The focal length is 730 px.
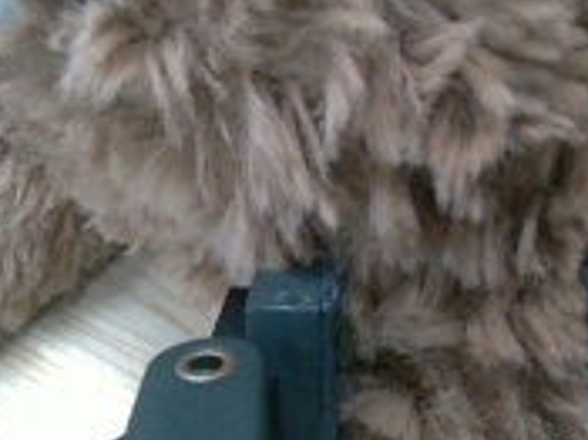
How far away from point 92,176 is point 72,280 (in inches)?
3.38

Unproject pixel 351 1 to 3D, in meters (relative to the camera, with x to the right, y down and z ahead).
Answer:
(0.006, -0.021, 0.070)

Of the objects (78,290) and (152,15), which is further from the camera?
(78,290)

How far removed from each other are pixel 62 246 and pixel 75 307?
17mm

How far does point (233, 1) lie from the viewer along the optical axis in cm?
7.2

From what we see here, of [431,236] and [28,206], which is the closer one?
[431,236]

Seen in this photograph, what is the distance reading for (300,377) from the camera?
2.99 inches

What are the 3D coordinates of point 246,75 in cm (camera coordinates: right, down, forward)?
(-0.5, -1.5, 7.5)

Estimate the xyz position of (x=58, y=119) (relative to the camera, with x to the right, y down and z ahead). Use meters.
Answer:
(-0.027, -0.012, 0.087)

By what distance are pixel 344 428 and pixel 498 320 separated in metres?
0.022

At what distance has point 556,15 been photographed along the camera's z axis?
0.068 meters

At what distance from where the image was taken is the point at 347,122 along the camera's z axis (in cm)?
7.2

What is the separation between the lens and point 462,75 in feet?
0.229

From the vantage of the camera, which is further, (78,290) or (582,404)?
(78,290)

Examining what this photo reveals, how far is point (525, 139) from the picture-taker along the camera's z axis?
71 mm

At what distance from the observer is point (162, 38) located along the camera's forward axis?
76 millimetres

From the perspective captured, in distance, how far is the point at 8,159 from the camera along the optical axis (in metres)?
0.151

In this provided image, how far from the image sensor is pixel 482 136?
0.070m

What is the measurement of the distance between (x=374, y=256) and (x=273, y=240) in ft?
0.036

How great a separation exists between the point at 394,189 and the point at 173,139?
0.079 feet

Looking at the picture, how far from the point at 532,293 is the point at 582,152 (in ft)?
0.053
